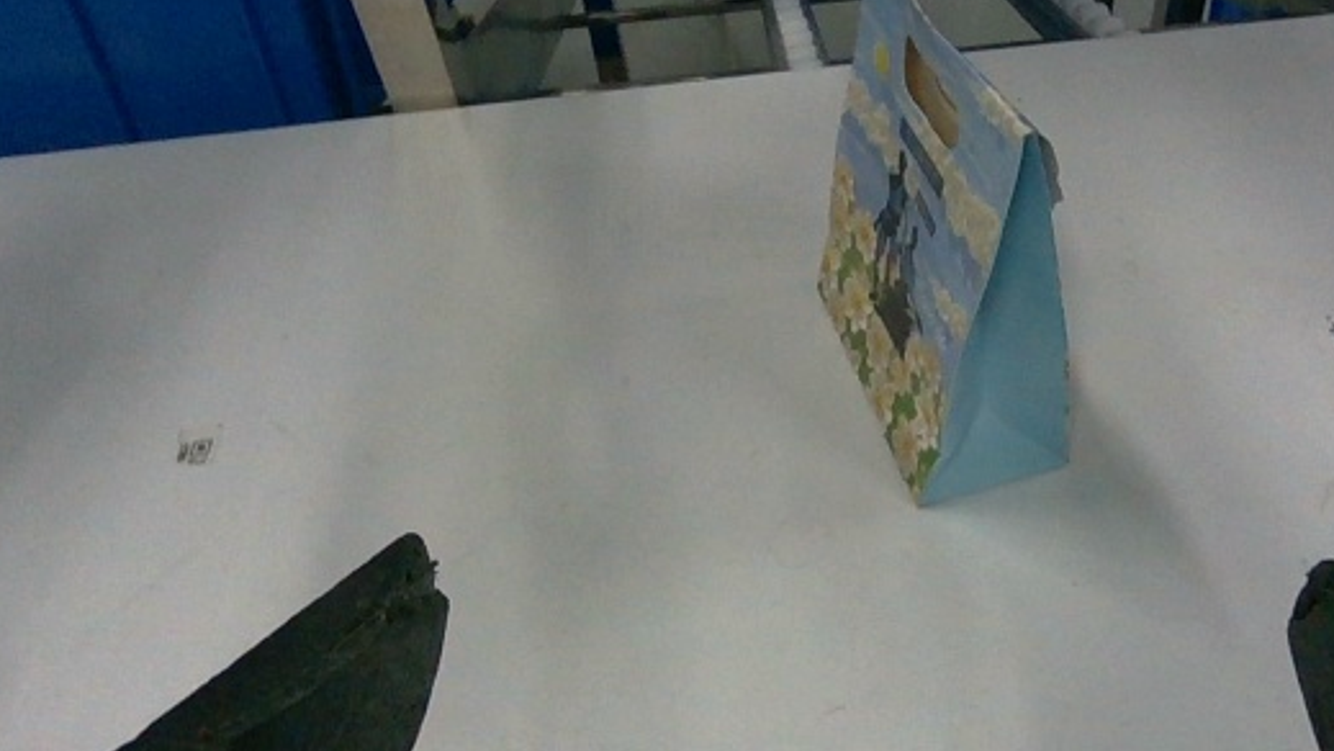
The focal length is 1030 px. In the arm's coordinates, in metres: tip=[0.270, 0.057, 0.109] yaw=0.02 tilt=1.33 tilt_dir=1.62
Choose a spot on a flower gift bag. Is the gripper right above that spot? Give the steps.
Flower gift bag: at (939, 261)
Spot straight below the gripper: below the image
Gap right in the image ≈ 0.028 m
Gap up in the image ≈ 0.187 m
Image right, in the arm's axes = (cos(yaw), sin(yaw)) = (cos(0.02), sin(0.02)) = (1.000, 0.020)
Image up, in the arm's axes = (-sin(yaw), cos(yaw)) = (-0.020, 1.000)
Move = gap right * image right + gap up * image up = 0.028 * (1.000, 0.020) + 0.187 * (-0.020, 1.000) = (0.024, 0.188) m
Target = tip + move = (0.270, 0.057) + (0.024, 0.188) = (0.294, 0.245) m
Distance to move = sqrt(0.024^2 + 0.188^2) = 0.190 m
Lined up (within 0.02 m)? 0.190 >= 0.02, so no
